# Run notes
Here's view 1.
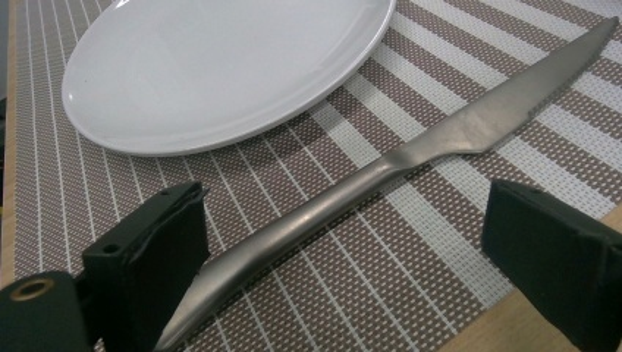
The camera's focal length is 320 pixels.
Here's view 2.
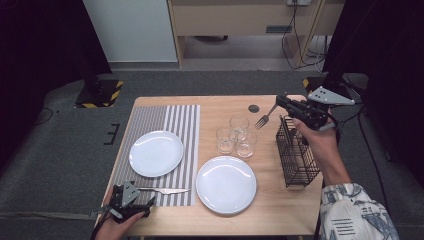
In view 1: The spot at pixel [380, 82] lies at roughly 15.5 cm from the camera.
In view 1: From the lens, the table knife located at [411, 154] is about 12.9 cm away.
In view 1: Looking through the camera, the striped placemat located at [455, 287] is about 10.2 cm away.
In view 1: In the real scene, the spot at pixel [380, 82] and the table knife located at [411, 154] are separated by 4.6 cm, point to point.
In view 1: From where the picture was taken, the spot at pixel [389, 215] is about 11.9 cm away.
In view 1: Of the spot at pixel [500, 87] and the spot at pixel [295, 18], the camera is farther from the spot at pixel [295, 18].
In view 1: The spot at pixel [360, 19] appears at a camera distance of 16.8 cm.
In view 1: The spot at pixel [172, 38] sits 20.8 cm from the camera.
